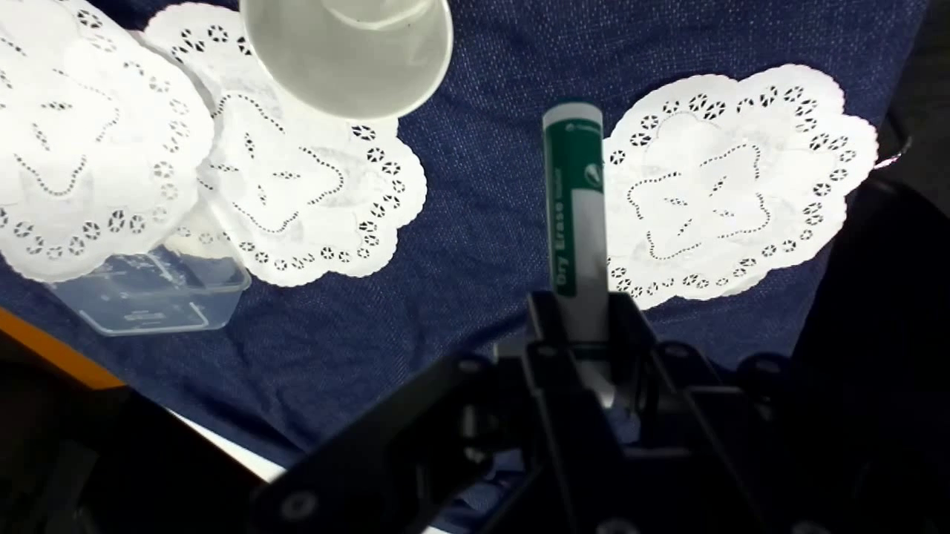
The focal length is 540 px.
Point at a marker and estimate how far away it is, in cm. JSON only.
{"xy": [572, 121], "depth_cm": 17.0}
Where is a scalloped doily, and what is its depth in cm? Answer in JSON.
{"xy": [740, 156], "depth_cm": 41.2}
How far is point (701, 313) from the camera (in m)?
0.567
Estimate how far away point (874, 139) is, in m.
0.403
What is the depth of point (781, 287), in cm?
53.7
